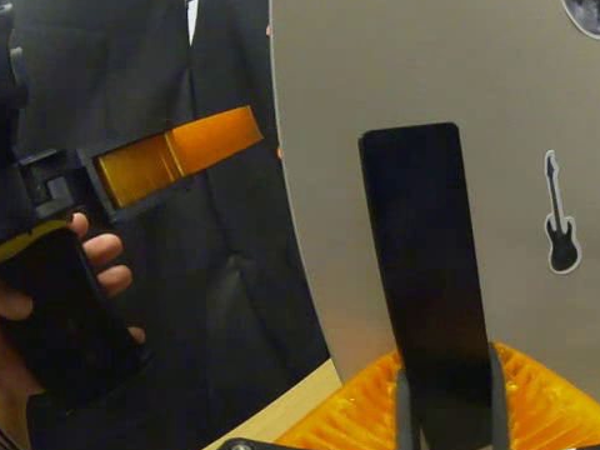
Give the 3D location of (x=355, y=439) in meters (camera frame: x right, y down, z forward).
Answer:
(0.008, 0.062, 0.089)

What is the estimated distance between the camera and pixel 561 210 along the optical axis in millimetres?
118

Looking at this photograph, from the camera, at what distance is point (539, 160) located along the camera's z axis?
0.378ft

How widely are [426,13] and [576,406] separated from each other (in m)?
0.15

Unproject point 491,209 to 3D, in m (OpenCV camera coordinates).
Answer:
(0.062, -0.005, 0.119)

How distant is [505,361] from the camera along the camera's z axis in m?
0.12

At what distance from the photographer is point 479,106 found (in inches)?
4.48

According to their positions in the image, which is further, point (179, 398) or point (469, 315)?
point (179, 398)

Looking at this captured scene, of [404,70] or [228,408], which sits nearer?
[404,70]

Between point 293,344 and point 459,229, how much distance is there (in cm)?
82.4

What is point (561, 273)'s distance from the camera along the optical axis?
4.82 inches

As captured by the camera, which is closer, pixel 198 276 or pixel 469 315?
pixel 469 315

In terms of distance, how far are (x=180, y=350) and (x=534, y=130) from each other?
105.1 cm

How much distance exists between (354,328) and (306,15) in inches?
4.55

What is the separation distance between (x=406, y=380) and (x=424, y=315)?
2.7 centimetres

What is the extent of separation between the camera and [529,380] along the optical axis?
0.334ft

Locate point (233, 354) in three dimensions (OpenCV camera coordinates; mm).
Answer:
(-193, 368, 976)

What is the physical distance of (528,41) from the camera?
0.11 metres

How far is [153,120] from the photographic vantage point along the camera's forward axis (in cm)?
89.6

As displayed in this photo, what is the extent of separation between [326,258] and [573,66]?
11.4cm

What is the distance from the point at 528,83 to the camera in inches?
4.33
